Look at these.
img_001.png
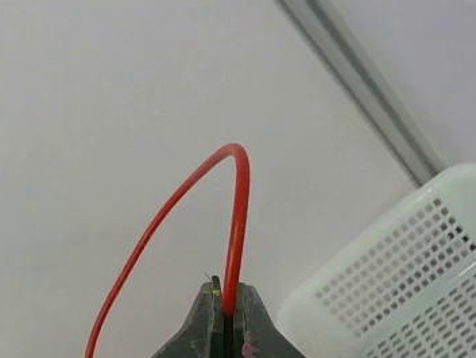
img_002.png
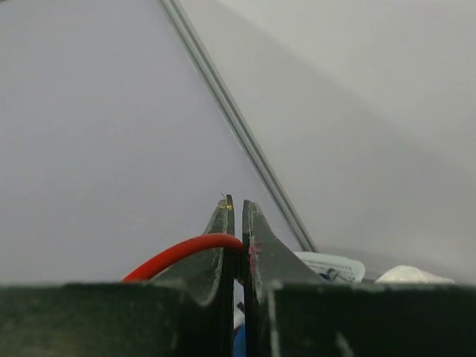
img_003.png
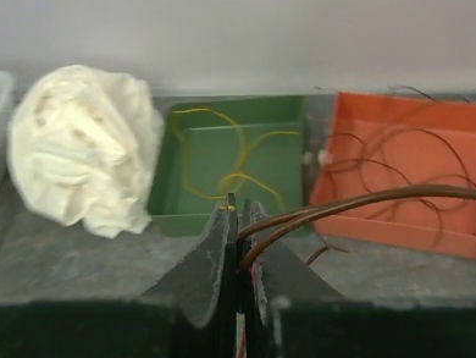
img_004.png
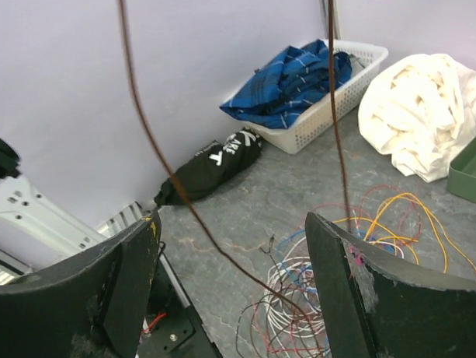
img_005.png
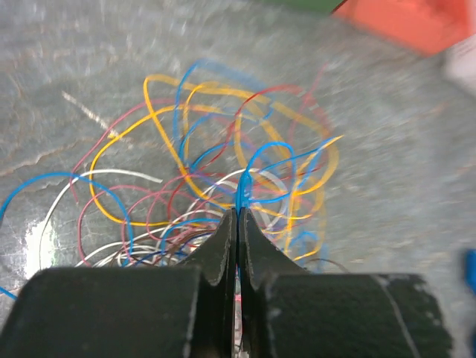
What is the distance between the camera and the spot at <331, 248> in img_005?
Roughly 32.5 centimetres
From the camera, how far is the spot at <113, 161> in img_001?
Roughly 45.4 centimetres
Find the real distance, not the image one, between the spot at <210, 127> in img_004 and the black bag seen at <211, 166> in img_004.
Roughly 16.1 centimetres
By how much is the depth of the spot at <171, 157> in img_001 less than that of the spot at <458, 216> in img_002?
26.5 centimetres
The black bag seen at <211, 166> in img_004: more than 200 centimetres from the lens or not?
No
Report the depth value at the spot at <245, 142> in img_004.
Roughly 71.2 centimetres
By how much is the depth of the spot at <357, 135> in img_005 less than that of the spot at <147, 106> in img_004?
34.4 centimetres
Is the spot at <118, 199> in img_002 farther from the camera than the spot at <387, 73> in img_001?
Yes
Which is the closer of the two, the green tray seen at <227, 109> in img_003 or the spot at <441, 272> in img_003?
The spot at <441, 272> in img_003
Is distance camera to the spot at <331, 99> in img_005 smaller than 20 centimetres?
No
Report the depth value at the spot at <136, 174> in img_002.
Roughly 82.8 centimetres
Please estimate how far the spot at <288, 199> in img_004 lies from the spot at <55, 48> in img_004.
Roughly 53.7 centimetres
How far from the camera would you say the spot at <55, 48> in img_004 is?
Roughly 56.5 centimetres
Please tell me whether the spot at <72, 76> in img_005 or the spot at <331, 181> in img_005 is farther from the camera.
The spot at <331, 181> in img_005
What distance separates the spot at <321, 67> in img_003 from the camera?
Roughly 70.7 centimetres
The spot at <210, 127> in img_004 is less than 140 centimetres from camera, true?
Yes
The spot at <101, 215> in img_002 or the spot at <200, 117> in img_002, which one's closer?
The spot at <101, 215> in img_002
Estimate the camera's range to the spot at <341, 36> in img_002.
Roughly 66.0 centimetres
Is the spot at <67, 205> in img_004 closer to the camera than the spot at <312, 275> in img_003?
No
